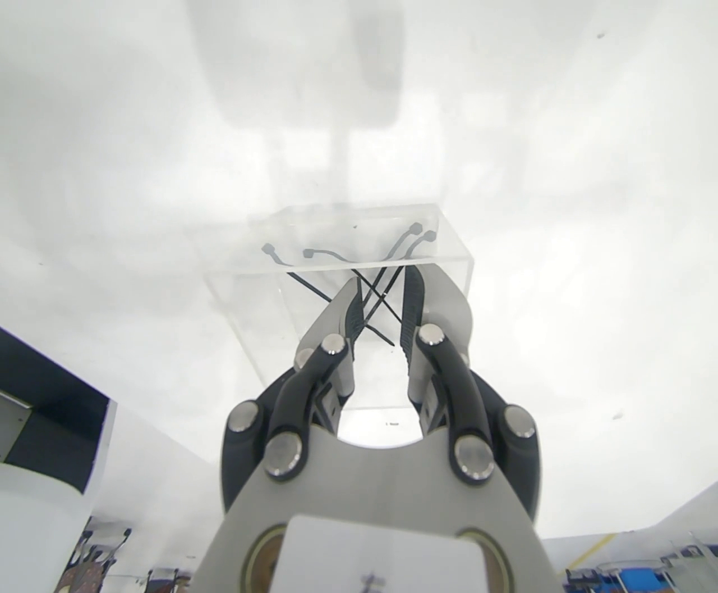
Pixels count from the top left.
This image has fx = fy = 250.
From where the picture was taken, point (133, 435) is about 61.8 inches away.
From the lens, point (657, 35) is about 3.4 inches away.
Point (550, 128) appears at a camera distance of 4.0 inches.
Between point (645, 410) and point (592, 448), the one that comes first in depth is point (645, 410).
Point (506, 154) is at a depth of 4.2 inches.
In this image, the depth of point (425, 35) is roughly 3.4 inches.
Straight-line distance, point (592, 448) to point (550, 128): 13.2 inches.
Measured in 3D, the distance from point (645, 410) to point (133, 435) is 94.6 inches.
